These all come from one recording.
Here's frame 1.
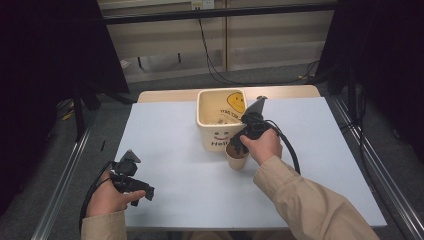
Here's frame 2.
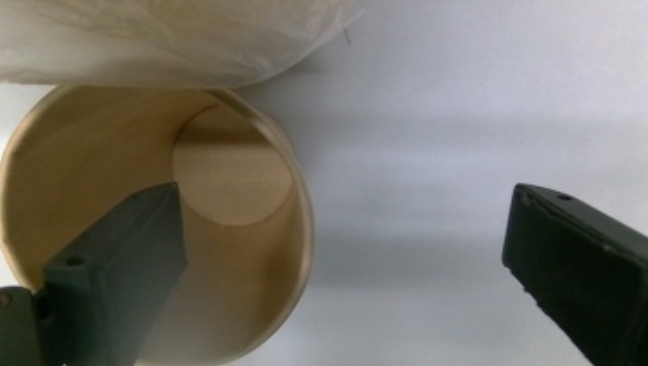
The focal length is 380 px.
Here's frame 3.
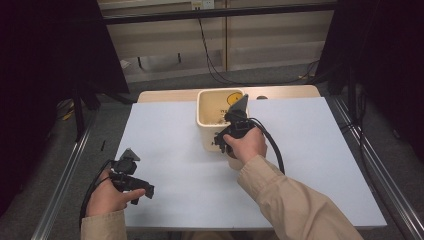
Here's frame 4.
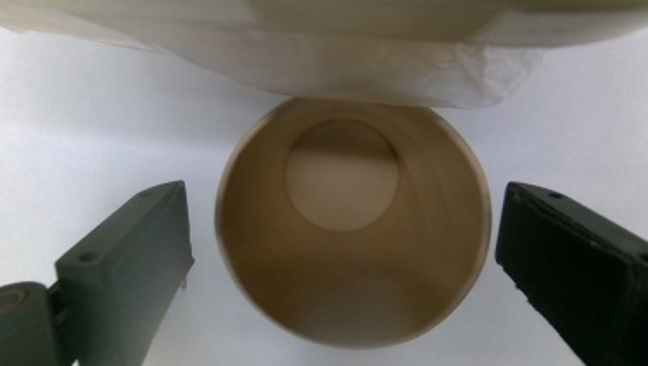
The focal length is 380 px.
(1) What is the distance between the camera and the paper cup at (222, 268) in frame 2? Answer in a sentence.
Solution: The scene depth at the paper cup at (222, 268) in frame 2 is 5.3 inches.
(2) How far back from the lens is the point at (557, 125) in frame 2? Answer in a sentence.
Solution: The z-distance from the camera to the point at (557, 125) in frame 2 is 6.1 inches.
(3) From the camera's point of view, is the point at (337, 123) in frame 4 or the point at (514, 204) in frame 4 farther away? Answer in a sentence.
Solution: Comparing how far the point at (514, 204) in frame 4 and the point at (337, 123) in frame 4 are from the camera, the farther is the point at (337, 123) in frame 4.
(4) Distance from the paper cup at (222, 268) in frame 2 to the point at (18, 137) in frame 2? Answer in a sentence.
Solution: The distance separating the point at (18, 137) in frame 2 and the paper cup at (222, 268) in frame 2 is roughly 2.9 inches.
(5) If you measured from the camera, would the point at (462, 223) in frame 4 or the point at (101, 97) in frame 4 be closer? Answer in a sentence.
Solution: Depth-wise, of the point at (462, 223) in frame 4 and the point at (101, 97) in frame 4, the nearer is the point at (462, 223) in frame 4.
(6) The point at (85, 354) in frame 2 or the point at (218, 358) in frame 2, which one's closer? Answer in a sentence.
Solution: Of the point at (218, 358) in frame 2 and the point at (85, 354) in frame 2, the one in front from the camera's view is the point at (85, 354) in frame 2.
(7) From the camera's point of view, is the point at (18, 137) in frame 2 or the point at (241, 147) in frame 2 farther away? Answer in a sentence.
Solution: Of the two, the point at (241, 147) in frame 2 and the point at (18, 137) in frame 2, the farther is the point at (241, 147) in frame 2.
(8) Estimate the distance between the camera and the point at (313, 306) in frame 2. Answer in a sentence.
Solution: Measured from the camera, the point at (313, 306) in frame 2 is 6.8 inches away.
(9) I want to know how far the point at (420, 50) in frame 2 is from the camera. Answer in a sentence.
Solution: Measured from the camera, the point at (420, 50) in frame 2 is 5.9 inches away.
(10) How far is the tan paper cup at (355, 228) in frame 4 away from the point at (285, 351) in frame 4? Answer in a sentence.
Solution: The real-world distance between the tan paper cup at (355, 228) in frame 4 and the point at (285, 351) in frame 4 is approximately 2.9 inches.
